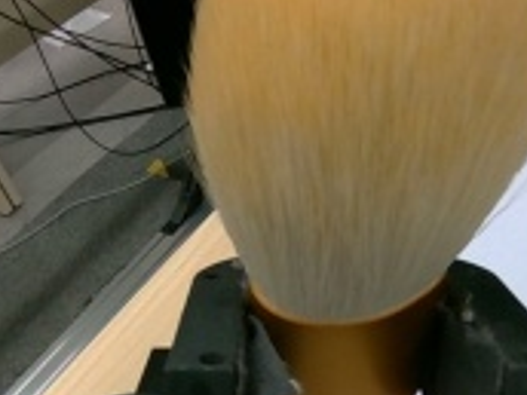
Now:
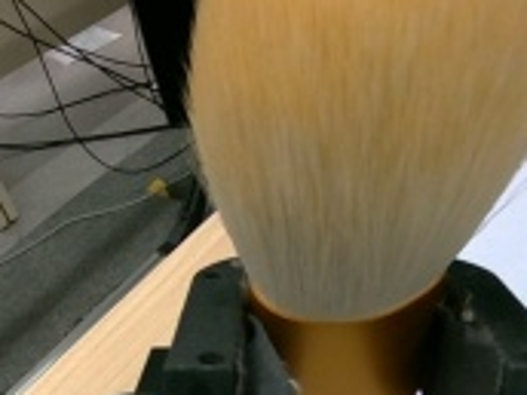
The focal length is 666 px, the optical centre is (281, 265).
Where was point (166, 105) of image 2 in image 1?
[162, 86]
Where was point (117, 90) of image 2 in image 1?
[111, 71]
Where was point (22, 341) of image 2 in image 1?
[35, 323]
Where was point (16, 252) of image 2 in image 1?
[23, 237]
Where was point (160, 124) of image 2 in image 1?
[156, 104]
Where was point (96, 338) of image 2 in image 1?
[125, 319]
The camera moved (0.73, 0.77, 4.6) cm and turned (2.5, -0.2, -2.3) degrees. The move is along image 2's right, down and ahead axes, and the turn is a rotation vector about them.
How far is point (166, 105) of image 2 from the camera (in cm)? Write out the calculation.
In image 1: (162, 86)
Lens distortion: small
With the camera's turn undone = (162, 86) rotated by (-2.5, 0.2, 2.3) degrees = (172, 112)
Shift in y = 112 − 105 = 7 px, too small to triangulate
Estimated depth ≈ 161.0 cm
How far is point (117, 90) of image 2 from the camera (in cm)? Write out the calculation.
In image 1: (111, 71)
Lens distortion: small
With the camera's turn undone = (111, 71) rotated by (-2.5, 0.2, 2.3) degrees = (123, 96)
Shift in x = 123 − 117 = 6 px, too small to triangulate
Estimated depth ≈ 201.6 cm
